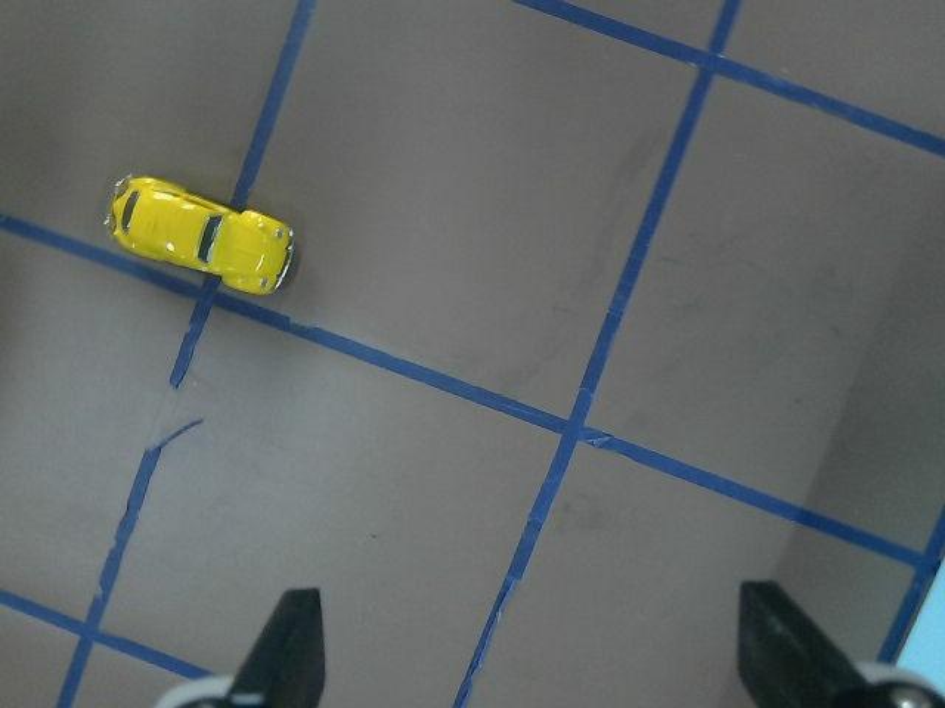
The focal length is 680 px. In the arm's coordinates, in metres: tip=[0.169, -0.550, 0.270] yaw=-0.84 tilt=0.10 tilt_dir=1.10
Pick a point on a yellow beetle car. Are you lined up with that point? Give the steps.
Yellow beetle car: pixel (163, 221)
Where the gripper would land: (511, 443)
Error right in the picture ≈ -0.200 m
Error up in the picture ≈ 0.138 m
Picture right, in the arm's axes = (cos(yaw), sin(yaw)) = (cos(-0.84), sin(-0.84)) = (0.667, -0.745)
Picture up, in the arm's axes = (-sin(yaw), cos(yaw)) = (0.745, 0.667)
Move = error right × picture right + error up × picture up = -0.200 × (0.667, -0.745) + 0.138 × (0.745, 0.667) = (-0.031, 0.241) m
Target = tip + move = (0.169, -0.550) + (-0.031, 0.241) = (0.138, -0.309) m
Distance to move = √((-0.031)² + 0.241²) = 0.243 m
Lined up (within 0.02 m)? 0.243 ≥ 0.02, so no
